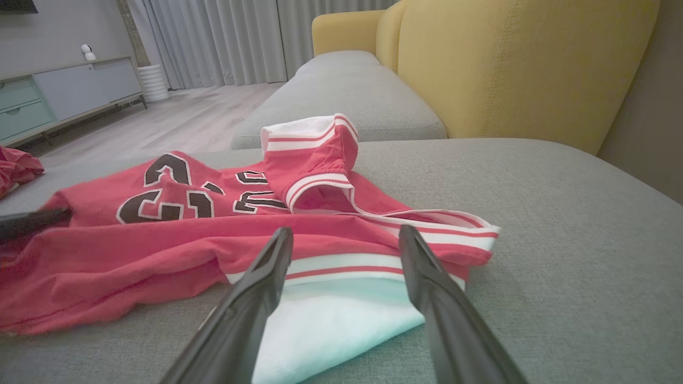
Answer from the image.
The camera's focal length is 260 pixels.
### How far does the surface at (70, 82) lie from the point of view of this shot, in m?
Its depth is about 1.850 m.

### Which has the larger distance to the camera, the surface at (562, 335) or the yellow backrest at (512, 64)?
The yellow backrest at (512, 64), by depth.

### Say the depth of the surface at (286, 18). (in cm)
Around 313.2 cm.

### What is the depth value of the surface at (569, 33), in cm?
It's roughly 44.2 cm from the lens.

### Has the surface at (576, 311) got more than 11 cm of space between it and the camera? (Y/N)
Y

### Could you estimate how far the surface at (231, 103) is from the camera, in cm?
It's about 256.1 cm away.

